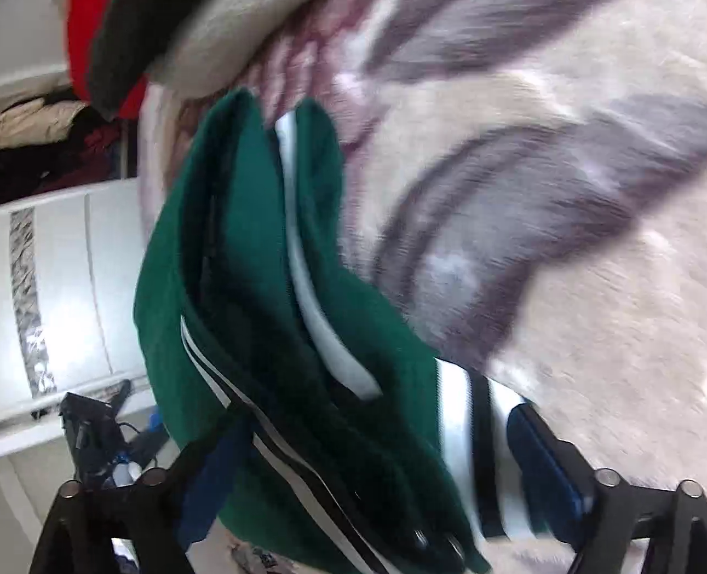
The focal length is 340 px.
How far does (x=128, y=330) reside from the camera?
1.412 metres

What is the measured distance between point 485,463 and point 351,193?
15.5 centimetres

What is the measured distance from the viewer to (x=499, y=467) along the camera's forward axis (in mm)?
123

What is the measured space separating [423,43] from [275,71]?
0.146 meters

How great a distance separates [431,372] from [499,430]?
0.135 ft

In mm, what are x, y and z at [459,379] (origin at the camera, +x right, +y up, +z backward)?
(47, -41, -141)

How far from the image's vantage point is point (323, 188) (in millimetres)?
187

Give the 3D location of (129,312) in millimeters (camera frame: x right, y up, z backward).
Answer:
(-1127, -103, -1429)

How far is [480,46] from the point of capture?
116 mm

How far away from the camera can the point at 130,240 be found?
4.888 feet

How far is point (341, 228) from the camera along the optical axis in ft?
0.640

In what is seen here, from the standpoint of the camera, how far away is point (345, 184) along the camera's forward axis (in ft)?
0.616

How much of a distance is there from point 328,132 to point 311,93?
41mm

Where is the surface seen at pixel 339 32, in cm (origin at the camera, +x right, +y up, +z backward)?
(-1.2, 16.2, -17.0)

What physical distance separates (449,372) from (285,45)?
0.262 meters

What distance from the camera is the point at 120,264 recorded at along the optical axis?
1.435m

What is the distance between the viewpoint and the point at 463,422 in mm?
135
